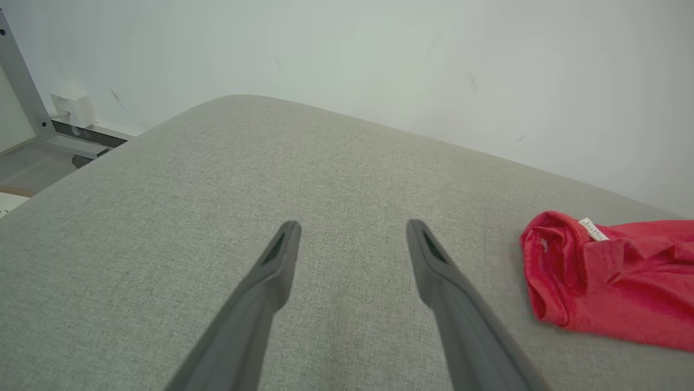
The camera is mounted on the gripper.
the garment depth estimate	0.185 metres.
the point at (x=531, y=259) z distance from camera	0.203 metres.
